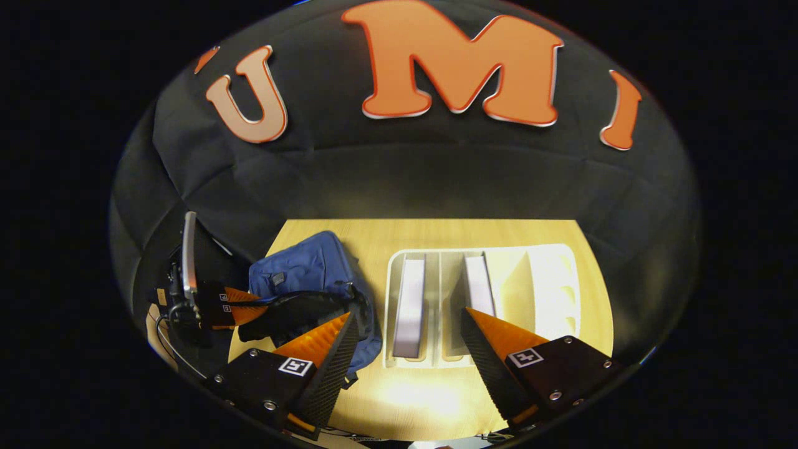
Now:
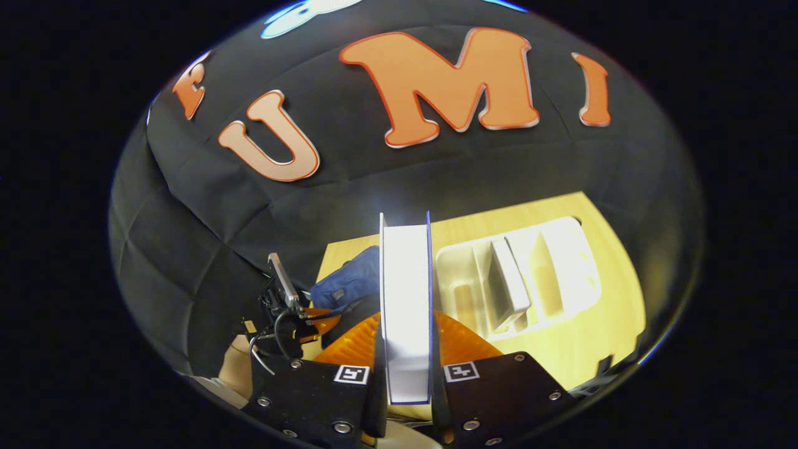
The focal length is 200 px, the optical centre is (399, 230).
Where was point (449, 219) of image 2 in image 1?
[421, 220]
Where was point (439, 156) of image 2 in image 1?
[424, 140]
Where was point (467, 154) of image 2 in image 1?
[459, 145]
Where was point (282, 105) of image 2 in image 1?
[267, 59]
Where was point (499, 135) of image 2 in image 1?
[503, 128]
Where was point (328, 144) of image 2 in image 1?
[300, 106]
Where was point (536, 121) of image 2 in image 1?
[551, 123]
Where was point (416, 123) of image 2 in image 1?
[405, 92]
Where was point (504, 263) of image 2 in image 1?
[475, 282]
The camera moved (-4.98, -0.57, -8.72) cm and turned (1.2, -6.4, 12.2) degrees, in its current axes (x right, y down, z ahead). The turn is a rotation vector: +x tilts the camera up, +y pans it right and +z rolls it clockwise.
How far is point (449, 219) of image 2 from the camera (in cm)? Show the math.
Same point in image 1: (421, 220)
Lens distortion: small
Corrected for the turn = (421, 220) rotated by (-1.2, 6.4, -12.2) degrees = (442, 217)
Parallax in x = 442 − 449 = -7 px, too small to triangulate
Depth ≈ 71.7 cm
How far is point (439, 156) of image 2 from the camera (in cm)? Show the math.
Same point in image 1: (424, 140)
Lens distortion: too large to triangulate
Depth ≈ 44.5 cm
